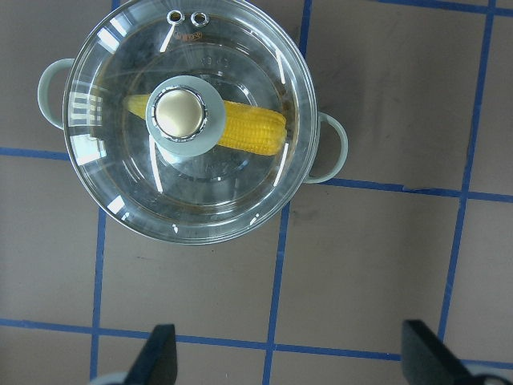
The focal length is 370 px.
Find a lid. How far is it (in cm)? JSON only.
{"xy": [191, 130], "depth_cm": 29.2}
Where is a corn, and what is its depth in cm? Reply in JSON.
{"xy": [255, 130], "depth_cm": 39.1}
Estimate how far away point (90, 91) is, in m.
0.361
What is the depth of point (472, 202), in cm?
49.9
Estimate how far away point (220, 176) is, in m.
0.439
